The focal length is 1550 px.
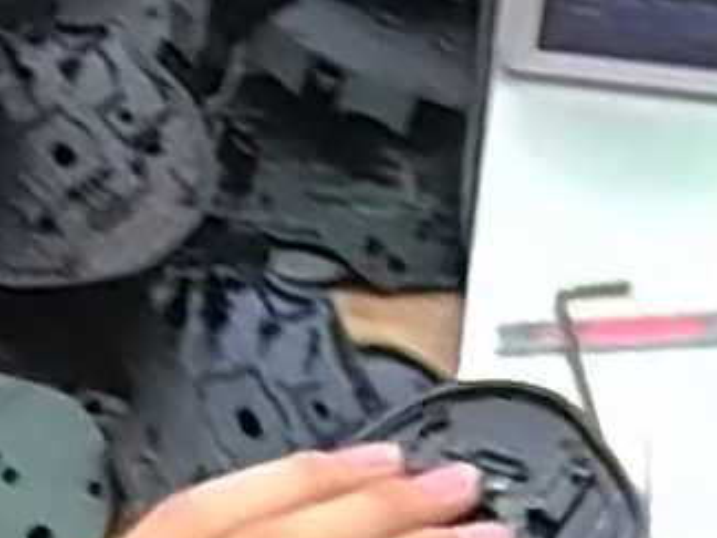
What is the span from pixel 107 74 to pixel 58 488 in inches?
5.11

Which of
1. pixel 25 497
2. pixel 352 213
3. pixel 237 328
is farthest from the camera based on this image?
pixel 352 213

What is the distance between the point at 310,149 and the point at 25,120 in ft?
0.305

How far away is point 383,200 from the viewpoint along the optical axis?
0.487 m

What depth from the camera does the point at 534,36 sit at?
1.646ft

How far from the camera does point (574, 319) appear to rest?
431 millimetres

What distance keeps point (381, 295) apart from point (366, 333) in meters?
0.023

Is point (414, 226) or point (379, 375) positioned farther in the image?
point (414, 226)

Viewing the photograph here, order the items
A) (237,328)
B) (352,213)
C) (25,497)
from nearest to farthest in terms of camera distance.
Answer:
(25,497), (237,328), (352,213)

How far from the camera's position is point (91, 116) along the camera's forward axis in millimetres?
448

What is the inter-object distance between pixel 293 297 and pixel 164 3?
0.338ft

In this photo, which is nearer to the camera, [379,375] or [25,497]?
[25,497]

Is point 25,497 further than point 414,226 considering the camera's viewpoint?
No

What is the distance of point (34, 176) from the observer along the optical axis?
43.7 centimetres

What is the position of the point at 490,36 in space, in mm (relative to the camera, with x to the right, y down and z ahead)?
(43, -76, 515)

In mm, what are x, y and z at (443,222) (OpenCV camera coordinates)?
(26, -14, 485)

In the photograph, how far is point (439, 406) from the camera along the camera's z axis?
369mm

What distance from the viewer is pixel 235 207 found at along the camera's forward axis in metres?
0.459

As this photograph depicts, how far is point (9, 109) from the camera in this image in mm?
455

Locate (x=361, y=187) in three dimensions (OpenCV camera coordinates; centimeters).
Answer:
(0.1, -2.6, 48.9)

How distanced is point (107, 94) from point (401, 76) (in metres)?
0.094

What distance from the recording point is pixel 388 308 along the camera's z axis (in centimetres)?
46.2

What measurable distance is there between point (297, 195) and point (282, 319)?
0.051m
